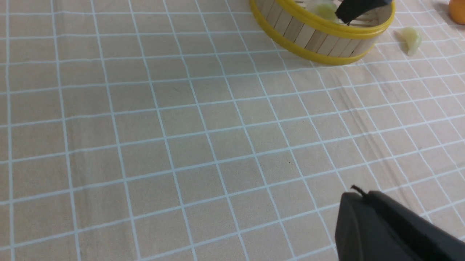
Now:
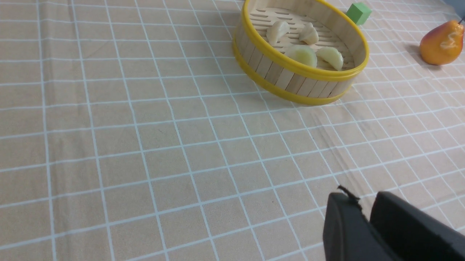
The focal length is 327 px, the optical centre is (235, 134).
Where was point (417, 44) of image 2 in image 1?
[447, 2]
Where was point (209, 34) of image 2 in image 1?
out of view
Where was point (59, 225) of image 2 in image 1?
[76, 179]
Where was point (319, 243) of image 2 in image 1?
[335, 204]
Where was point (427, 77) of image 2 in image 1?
[455, 37]
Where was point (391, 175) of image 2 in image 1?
[412, 138]
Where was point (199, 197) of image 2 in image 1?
[215, 156]
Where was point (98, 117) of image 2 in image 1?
[112, 73]
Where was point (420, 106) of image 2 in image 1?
[445, 68]
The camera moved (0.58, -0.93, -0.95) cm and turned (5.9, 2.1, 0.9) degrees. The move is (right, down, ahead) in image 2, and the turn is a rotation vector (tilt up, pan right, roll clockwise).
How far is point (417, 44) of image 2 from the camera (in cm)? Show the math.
Same point in image 1: (447, 2)
Lens distortion: small
With the camera's turn undone = (447, 2) rotated by (-5.9, -2.1, -0.9) degrees = (422, 39)
Parallax in x = 422 − 417 = 5 px, too small to triangulate
Estimated depth ≈ 84.4 cm
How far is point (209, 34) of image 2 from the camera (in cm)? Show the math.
Same point in image 1: out of view, so can't triangulate
Estimated depth ≈ 58.2 cm
